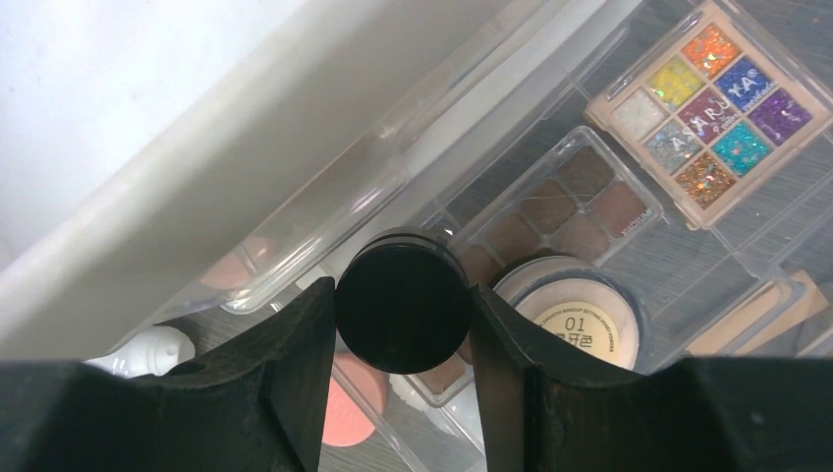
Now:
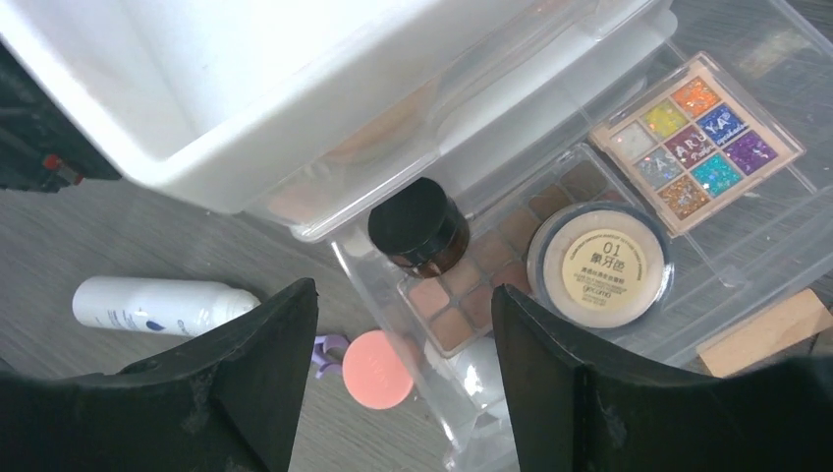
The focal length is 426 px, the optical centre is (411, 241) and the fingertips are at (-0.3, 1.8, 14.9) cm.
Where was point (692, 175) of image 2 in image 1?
[712, 151]
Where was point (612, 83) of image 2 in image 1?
[603, 40]
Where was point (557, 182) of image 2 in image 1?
[554, 176]
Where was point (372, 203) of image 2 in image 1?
[329, 244]
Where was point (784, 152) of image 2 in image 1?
[820, 114]
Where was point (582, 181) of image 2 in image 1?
[583, 174]
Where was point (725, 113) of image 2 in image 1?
[750, 70]
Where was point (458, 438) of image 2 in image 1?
out of view
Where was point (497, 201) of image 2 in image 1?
[482, 208]
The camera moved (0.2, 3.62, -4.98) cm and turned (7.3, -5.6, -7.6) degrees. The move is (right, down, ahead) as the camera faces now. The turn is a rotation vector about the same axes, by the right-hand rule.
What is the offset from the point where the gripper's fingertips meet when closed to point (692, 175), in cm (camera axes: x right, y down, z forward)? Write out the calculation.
Same point in image 1: (712, 151)
Lens distortion: small
Corrected for the turn = (712, 151) rotated by (-7.3, 5.6, 7.6) degrees = (781, 247)
Parallax in x = 781 - 692 = 89 px
Pixels from centre = 781 - 411 = 370 px
Depth = (focal length · move right - pixels from centre · move ahead) / parallax = (426 · 0.2 - 370 · (-4.98)) / 89 = (85.2 - (-1842.6)) / 89 = 1927.8 / 89 = 21.7 cm
Right of the camera ≈ 14.5 cm
Down from the camera ≈ -3.4 cm
Offset = (right, down, depth) - fingertips = (14.5, -3.4, 21.7) - (-0.3, 1.8, 14.9) = (14.8, -5.2, 6.8) cm
Would the fingertips close on that exact spot? no
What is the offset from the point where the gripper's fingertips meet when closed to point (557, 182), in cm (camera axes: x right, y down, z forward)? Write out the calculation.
Same point in image 1: (554, 176)
Lens distortion: small
Corrected for the turn = (554, 176) rotated by (-7.3, 5.6, 7.6) degrees = (605, 252)
Parallax in y = 252 - 182 = 70 px
Pixels from centre = 252 - 241 = 11 px
Depth = (focal length · move down - pixels from centre · move ahead) / parallax = (426 · 3.62 - 11 · (-4.98)) / 70 = (1542.12 - (-54.78)) / 70 = 1596.9 / 70 = 22.8 cm
Right of the camera = (x - centre x) · depth / focal length = (557 - 411) · 22.8 / 426 = 7.8 cm
Down from the camera = (y - centre y) · depth / focal length = (182 - 241) · 22.8 / 426 = -3.2 cm
Offset = (right, down, depth) - fingertips = (7.8, -3.2, 22.8) - (-0.3, 1.8, 14.9) = (8.1, -5.0, 7.9) cm
Would the fingertips close on that exact spot? no
